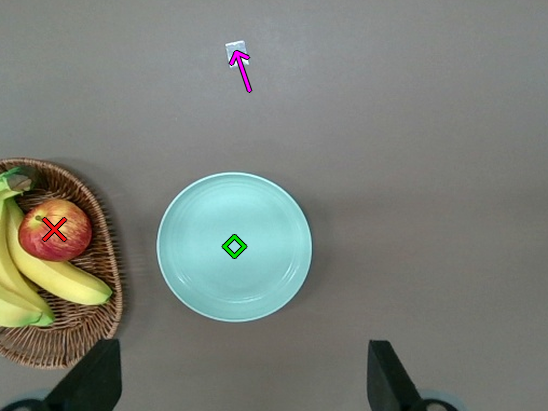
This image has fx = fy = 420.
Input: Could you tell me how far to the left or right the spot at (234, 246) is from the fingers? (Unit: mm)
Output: left by 40 millimetres
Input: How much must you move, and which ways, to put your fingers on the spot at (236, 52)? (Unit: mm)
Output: left by 34 millimetres / up by 202 millimetres / forward by 372 millimetres
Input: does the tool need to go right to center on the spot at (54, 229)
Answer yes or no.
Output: no
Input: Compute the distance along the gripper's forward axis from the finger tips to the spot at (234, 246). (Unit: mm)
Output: 386 millimetres
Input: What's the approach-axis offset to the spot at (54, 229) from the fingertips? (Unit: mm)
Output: 312 millimetres
